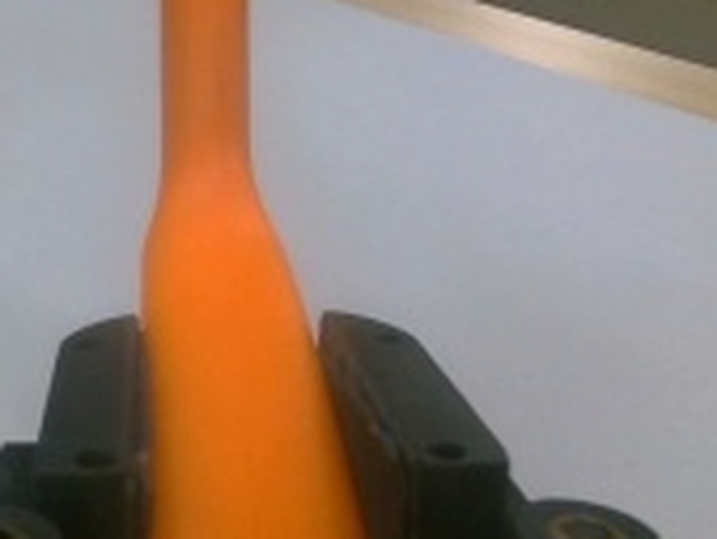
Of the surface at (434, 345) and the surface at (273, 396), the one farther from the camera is the surface at (434, 345).
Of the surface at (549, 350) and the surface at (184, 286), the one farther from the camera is the surface at (549, 350).
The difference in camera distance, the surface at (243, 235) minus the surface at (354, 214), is -18.9 centimeters.
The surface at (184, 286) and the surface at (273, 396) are 1.9 centimeters apart.
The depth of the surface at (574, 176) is 33.3 centimeters.
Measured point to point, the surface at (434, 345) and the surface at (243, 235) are 14.5 centimeters apart.
